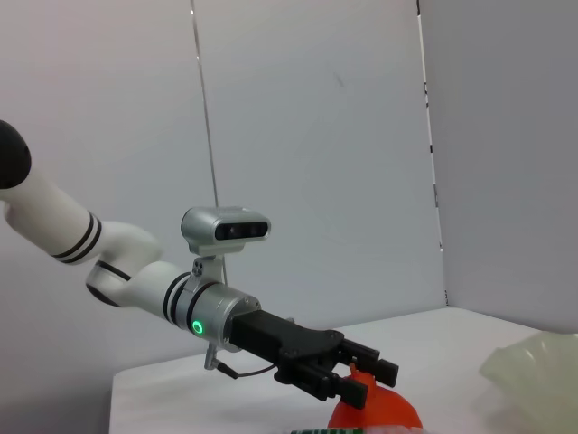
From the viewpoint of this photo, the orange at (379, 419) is 44 centimeters away.
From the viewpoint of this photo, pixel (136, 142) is 85 centimeters away.
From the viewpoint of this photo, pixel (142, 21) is 85 centimeters away.
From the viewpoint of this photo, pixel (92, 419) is 84 centimeters away.
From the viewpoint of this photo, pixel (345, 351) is 51 centimeters away.
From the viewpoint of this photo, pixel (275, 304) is 93 centimeters away.
